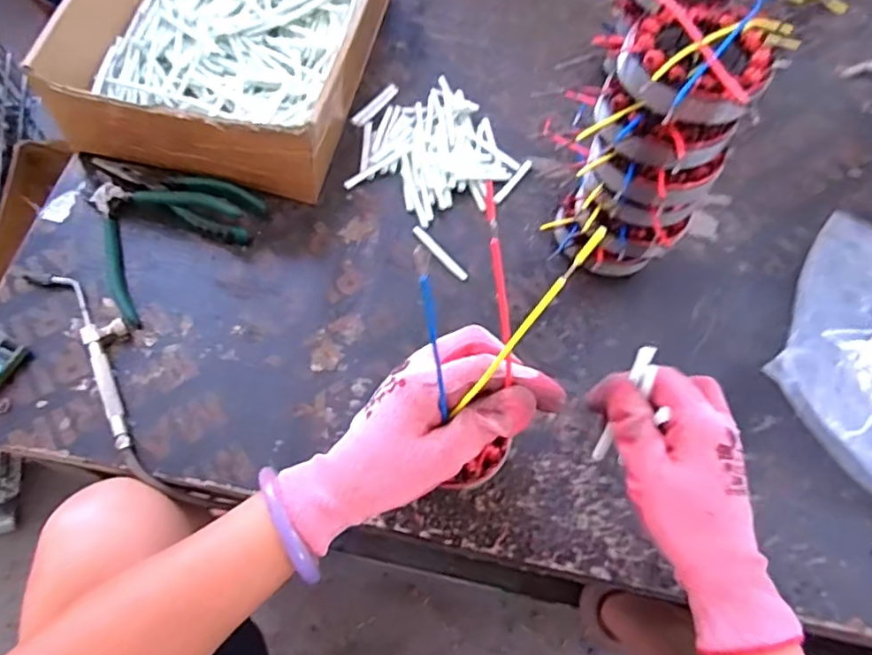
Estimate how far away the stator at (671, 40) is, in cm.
36.6
